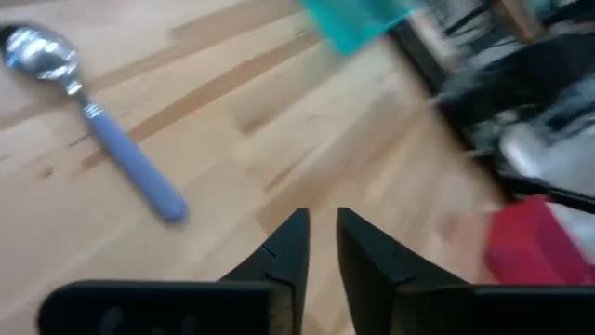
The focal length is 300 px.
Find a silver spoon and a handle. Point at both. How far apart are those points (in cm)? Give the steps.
Silver spoon: at (38, 51), depth ~ 19.2 cm
Handle: at (164, 198), depth ~ 20.5 cm
Gap across the image ~ 12.2 cm
Depth gap = 20.5 - 19.2 = 1.3 cm
Total distance = sqrt(gap across the image**2 + depth gap**2) = sqrt(12.2**2 + 1.3**2) = 12.3 cm
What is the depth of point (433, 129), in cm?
46.3
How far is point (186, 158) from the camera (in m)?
0.230
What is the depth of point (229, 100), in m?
0.270
